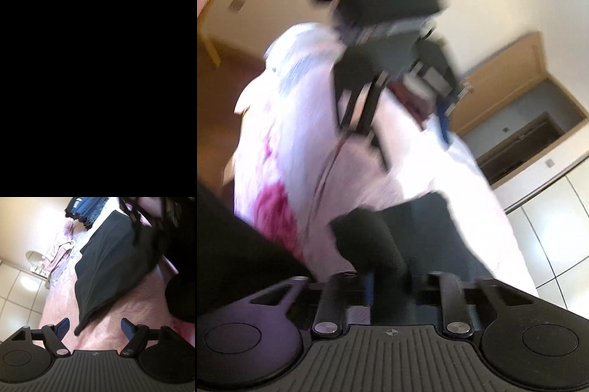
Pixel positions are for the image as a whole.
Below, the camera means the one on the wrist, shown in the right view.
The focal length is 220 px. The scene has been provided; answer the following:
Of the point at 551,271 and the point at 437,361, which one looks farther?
the point at 551,271

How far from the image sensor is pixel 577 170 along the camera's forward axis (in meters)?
1.647

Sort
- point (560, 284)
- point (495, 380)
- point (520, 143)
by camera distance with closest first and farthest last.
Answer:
point (495, 380) < point (560, 284) < point (520, 143)

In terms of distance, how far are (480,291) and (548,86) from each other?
3605 millimetres

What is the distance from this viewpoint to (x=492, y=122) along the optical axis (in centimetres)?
291.9

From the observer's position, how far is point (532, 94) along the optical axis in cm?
257.1

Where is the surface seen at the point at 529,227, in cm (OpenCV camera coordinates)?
(132.4, 28.4, 186.5)

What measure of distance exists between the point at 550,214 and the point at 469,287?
2248 mm

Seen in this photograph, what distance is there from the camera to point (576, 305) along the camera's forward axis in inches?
54.48

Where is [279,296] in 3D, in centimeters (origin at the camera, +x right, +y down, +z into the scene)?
(-4.3, 3.7, 7.0)

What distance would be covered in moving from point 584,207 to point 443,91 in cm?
223.7

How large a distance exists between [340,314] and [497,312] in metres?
0.050

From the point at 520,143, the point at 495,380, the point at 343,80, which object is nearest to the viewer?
the point at 495,380

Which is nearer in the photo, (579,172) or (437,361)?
(437,361)

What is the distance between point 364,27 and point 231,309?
0.189m

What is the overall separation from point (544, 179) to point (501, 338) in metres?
2.334

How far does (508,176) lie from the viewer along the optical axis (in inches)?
81.48

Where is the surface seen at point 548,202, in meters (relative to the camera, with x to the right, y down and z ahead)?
(1.508, 0.036, 1.796)

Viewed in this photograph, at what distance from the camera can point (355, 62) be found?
0.523ft

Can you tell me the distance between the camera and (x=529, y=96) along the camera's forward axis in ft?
8.530

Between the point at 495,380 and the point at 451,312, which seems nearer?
the point at 495,380

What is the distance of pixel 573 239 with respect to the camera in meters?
1.567

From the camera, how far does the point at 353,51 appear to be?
0.154 m
